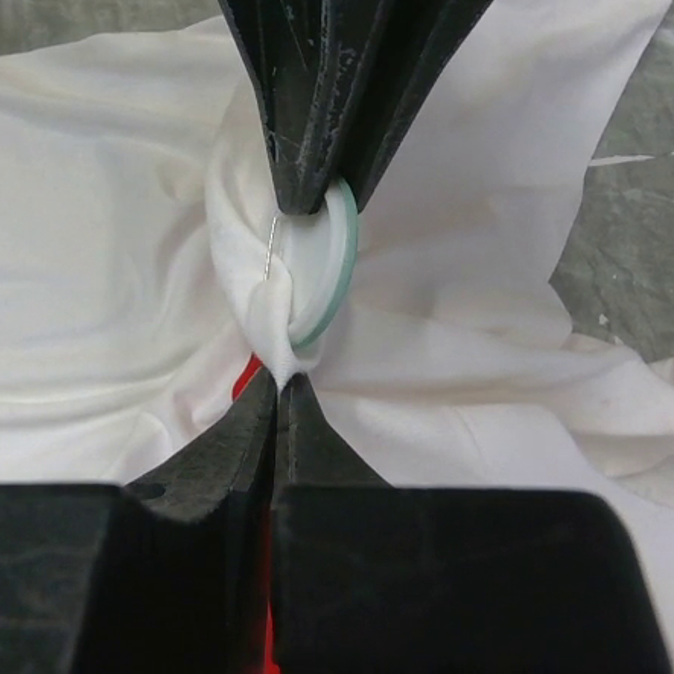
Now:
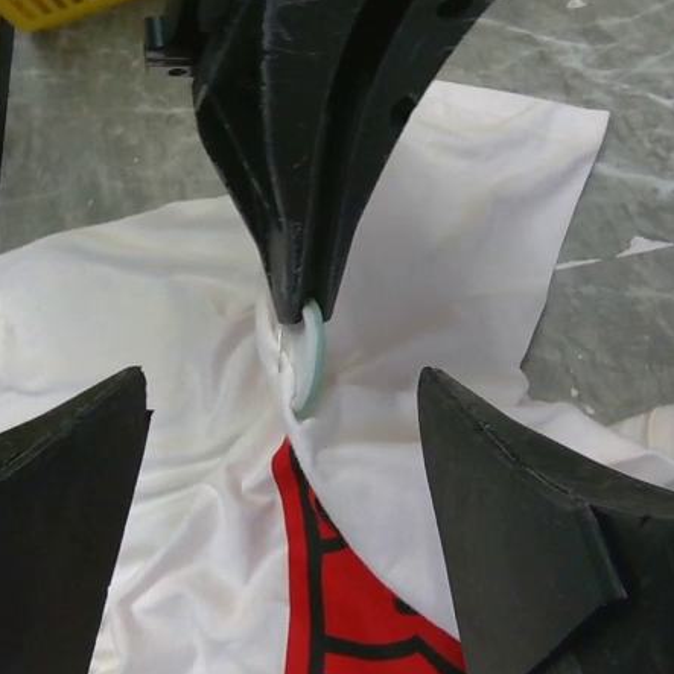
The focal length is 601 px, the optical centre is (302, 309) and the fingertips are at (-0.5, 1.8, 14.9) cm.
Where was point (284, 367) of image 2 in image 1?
[276, 274]
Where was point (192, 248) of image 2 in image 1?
[129, 100]
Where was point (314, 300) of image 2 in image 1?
[344, 181]
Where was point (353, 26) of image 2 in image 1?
out of view
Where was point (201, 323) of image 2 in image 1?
[142, 204]
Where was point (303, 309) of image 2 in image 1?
[327, 193]
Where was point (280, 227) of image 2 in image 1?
[312, 58]
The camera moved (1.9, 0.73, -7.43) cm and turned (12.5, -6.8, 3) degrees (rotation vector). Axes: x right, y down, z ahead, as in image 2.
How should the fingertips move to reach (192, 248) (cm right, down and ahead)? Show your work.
In image 1: (129, 100)
Lens distortion: small, but the point shifts too little to triangulate reliably
Depth by eye ≈ 38.1 cm
Right of the camera = (x - centre x) * depth / focal length = (192 - 302) * 38.1 / 601 = -7.0 cm
Down from the camera = (y - centre y) * depth / focal length = (248 - 309) * 38.1 / 601 = -3.9 cm
Offset = (right, down, depth) - fingertips = (-7.0, -3.9, 38.1) - (-0.5, 1.8, 14.9) = (-6.5, -5.7, 23.2) cm
Would the fingertips close on that exact spot? no
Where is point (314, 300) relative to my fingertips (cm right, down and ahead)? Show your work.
In image 1: (344, 181)
Lens distortion: small
Without the rotation = (344, 181) rotated by (-12.5, 6.8, -3) degrees = (412, 309)
Disparity in x = 412 - 314 = 98 px
Pixels from centre = 412 - 302 = 110 px
Depth = (focal length * move right - pixels from centre * move ahead) / disparity = (601 * 1.9 - 110 * (-7.43)) / 98 = (1141.9 - (-817.3)) / 98 = 1959.2 / 98 = 20.0 cm
Right of the camera = (x - centre x) * depth / focal length = (314 - 302) * 20.0 / 601 = 0.4 cm
Down from the camera = (y - centre y) * depth / focal length = (300 - 309) * 20.0 / 601 = -0.3 cm
Offset = (right, down, depth) - fingertips = (0.4, -0.3, 20.0) - (-0.5, 1.8, 14.9) = (0.9, -2.1, 5.1) cm
Would the fingertips close on that exact spot? no
